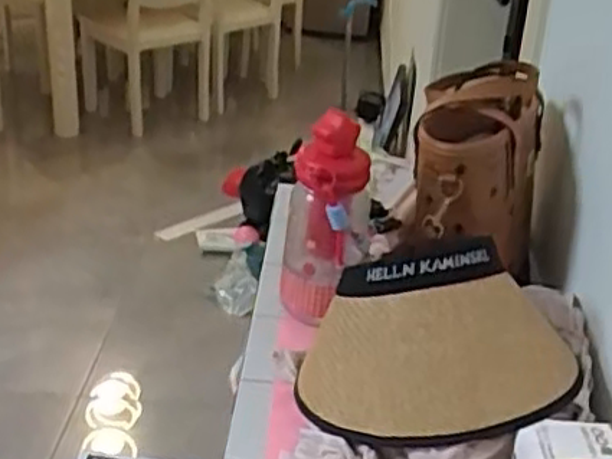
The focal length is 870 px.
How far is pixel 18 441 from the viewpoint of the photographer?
2166mm

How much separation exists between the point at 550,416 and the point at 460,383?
7.1 cm

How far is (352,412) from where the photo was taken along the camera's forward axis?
0.654 m

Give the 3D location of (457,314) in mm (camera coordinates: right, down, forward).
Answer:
(115, 64, 661)

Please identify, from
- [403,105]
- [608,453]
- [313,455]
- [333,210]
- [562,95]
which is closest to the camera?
[608,453]

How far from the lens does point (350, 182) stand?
79.0 centimetres

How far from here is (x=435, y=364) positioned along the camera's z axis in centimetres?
64.8

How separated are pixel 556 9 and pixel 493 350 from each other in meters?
0.312

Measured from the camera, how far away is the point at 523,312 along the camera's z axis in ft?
2.381

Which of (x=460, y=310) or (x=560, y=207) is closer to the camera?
(x=460, y=310)

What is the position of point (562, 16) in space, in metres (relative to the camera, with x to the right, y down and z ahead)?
(0.227, -0.188, 0.764)

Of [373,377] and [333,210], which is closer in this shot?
[373,377]

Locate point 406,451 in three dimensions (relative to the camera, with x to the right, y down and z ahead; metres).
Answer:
(0.074, 0.161, 0.635)

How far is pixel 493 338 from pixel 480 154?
21.4cm

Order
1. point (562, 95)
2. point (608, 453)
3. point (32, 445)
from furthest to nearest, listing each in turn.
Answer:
point (32, 445), point (562, 95), point (608, 453)

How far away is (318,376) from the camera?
0.708 meters

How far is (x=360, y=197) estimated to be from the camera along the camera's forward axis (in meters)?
0.819

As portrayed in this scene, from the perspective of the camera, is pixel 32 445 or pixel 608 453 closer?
pixel 608 453

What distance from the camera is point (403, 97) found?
110.65 inches

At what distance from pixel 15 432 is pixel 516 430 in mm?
1845

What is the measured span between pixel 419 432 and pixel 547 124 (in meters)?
0.438

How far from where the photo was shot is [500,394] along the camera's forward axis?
2.051 feet

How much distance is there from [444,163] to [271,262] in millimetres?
292
